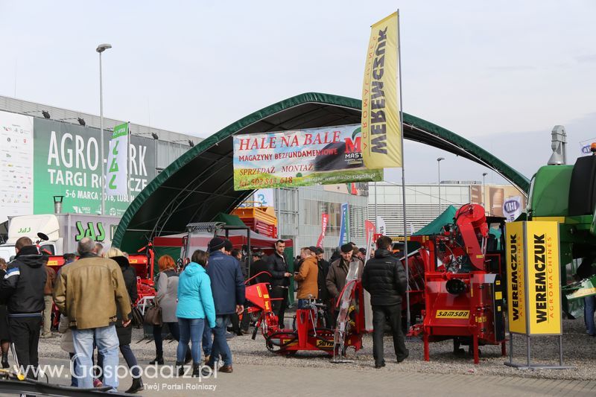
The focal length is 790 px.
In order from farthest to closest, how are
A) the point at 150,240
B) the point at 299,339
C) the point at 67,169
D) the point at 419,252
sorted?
the point at 67,169 → the point at 150,240 → the point at 419,252 → the point at 299,339

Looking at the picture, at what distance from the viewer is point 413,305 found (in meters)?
15.8

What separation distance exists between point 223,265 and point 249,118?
11342 millimetres

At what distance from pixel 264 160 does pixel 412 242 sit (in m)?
4.53

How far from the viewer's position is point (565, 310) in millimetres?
18234

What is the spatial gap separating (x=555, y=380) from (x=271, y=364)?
4.19 metres

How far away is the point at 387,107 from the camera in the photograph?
14.4m

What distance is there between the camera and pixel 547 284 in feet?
36.6

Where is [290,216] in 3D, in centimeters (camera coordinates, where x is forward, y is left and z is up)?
(6512, 64, -147)

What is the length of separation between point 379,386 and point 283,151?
1212 cm

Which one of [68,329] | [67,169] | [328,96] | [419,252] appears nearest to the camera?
[68,329]

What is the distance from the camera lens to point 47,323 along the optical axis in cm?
1720

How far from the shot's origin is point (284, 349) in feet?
42.7

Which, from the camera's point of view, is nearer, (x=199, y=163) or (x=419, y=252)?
(x=419, y=252)

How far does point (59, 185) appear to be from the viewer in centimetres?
4422

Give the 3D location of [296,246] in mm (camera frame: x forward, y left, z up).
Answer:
(65750, 154, -4011)

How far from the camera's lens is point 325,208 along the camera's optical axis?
72062mm

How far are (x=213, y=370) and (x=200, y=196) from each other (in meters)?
16.1

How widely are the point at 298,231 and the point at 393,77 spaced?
5209cm

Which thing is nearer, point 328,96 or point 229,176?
point 328,96

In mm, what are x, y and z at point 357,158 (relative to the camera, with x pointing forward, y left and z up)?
(20453, -1545, 1036)

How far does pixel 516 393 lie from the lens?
9219 mm

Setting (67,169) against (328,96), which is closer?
(328,96)
